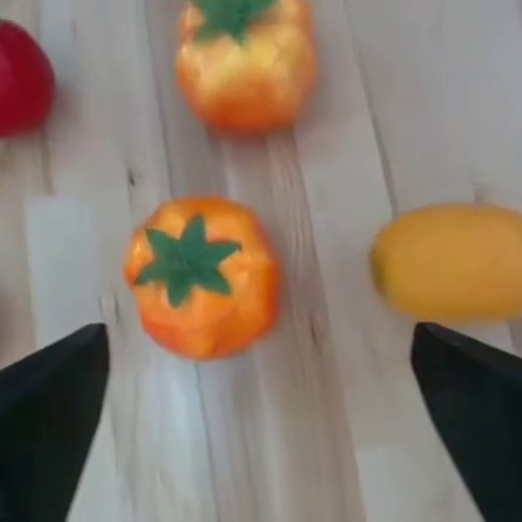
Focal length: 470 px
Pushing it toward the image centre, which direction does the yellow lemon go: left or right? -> left
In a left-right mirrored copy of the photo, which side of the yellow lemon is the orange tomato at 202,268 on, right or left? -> right
